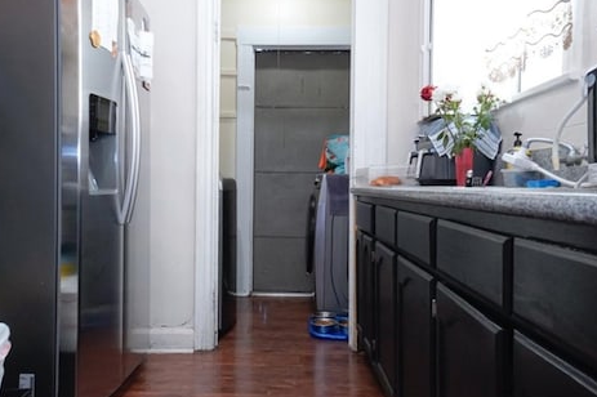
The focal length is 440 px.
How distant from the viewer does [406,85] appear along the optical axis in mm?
2583

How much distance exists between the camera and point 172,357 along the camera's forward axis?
7.77 feet

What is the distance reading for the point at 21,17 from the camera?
4.71 feet

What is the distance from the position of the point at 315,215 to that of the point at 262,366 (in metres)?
1.24

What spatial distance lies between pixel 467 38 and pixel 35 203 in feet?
6.90

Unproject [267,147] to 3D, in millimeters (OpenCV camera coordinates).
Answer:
(-274, -443, 3760)

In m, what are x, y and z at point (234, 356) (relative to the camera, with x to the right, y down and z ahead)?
(-0.35, 0.85, 2.37)

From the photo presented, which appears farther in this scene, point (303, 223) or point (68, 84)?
point (303, 223)

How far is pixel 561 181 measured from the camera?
121cm

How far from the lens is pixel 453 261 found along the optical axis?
1.02 meters

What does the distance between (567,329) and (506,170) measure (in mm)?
1011

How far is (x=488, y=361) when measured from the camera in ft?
2.70

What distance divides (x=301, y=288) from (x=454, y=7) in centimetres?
243

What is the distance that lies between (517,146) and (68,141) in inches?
62.4

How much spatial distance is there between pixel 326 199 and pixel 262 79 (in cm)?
135

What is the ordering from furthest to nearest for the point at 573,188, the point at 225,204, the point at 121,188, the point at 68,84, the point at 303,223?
the point at 303,223 → the point at 225,204 → the point at 121,188 → the point at 68,84 → the point at 573,188

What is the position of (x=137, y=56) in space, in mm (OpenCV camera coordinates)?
(-746, -658, 1956)

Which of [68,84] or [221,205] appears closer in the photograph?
[68,84]

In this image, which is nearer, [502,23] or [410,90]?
[502,23]

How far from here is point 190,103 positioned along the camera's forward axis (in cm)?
247

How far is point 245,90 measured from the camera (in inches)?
141

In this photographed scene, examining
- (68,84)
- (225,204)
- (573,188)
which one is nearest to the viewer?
(573,188)

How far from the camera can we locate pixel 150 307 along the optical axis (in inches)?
96.3
